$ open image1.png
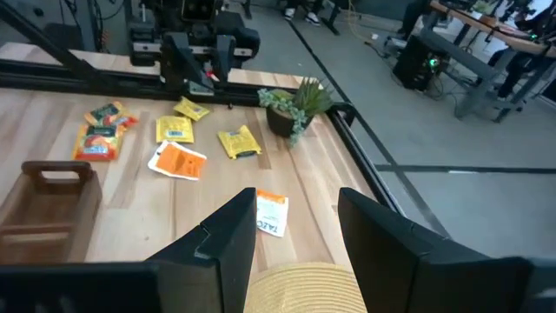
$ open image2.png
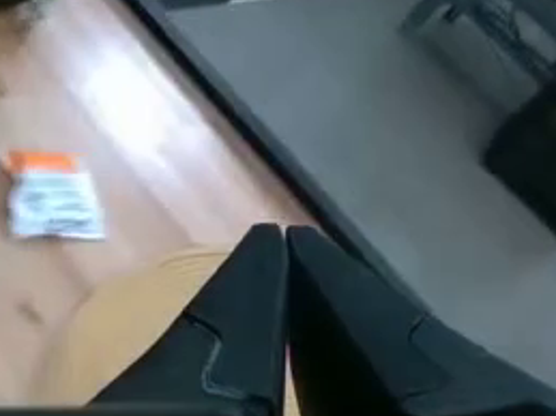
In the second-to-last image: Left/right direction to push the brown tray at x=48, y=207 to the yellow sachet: right.
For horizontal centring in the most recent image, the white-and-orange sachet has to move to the right.
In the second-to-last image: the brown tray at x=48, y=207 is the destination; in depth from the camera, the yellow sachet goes closer
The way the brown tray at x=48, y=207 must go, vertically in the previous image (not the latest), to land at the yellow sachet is up.
